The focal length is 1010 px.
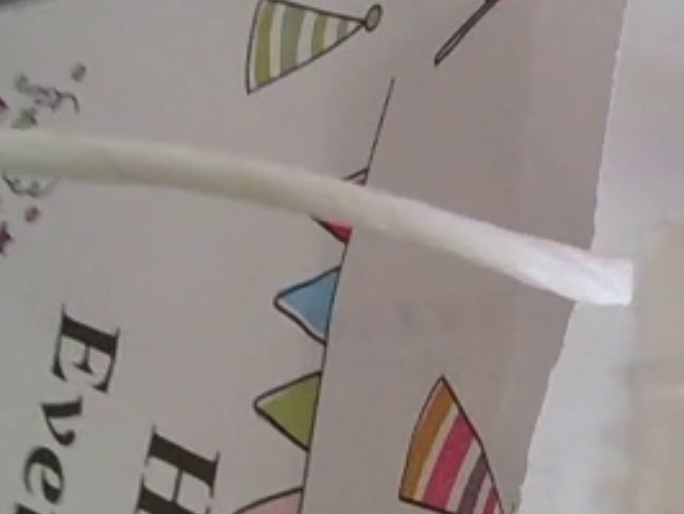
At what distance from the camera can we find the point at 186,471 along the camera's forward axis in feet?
0.451

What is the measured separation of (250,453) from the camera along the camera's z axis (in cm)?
13.1

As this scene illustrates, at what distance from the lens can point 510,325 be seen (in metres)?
0.112

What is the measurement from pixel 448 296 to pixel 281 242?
0.027 m

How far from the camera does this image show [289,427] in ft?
0.420

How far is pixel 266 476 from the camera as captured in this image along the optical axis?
12.9 cm

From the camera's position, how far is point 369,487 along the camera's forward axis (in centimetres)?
11.9

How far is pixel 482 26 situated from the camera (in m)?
0.124

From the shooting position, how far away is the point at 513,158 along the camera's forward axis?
0.115 metres

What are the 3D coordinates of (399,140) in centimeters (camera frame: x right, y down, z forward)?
(0.7, -1.5, 12.7)

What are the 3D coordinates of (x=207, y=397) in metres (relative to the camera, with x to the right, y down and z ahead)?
(-0.017, 0.018, 0.138)

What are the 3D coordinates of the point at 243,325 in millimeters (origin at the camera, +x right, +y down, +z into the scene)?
(-12, 9, 136)

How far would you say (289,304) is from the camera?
0.432ft
